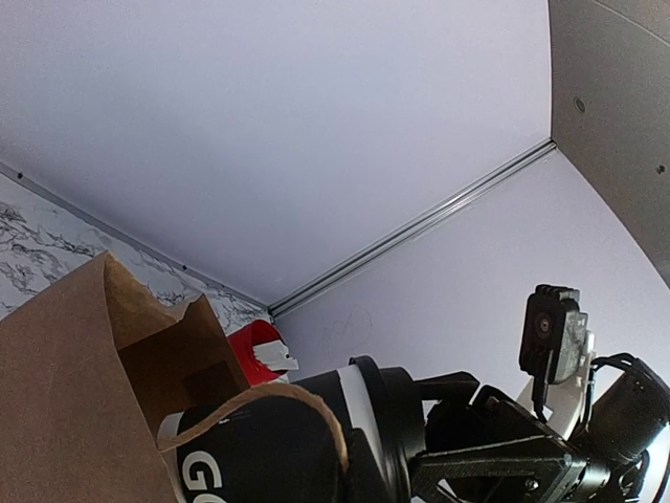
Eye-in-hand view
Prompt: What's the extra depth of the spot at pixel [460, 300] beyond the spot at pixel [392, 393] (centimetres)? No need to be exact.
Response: ~68 centimetres

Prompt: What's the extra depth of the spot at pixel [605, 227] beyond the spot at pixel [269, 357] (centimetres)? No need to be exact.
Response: ~22 centimetres

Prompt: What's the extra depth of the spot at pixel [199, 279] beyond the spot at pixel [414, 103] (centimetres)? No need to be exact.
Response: ~12 centimetres

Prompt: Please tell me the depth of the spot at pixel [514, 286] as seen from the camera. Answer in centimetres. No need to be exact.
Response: ~77 centimetres

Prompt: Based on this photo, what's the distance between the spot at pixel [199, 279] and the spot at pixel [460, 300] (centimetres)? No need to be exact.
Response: ~61 centimetres

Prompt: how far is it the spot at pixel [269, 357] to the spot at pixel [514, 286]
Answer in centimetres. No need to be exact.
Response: ~59 centimetres

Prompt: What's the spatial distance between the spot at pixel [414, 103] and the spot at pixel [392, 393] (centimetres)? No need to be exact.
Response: ~62 centimetres

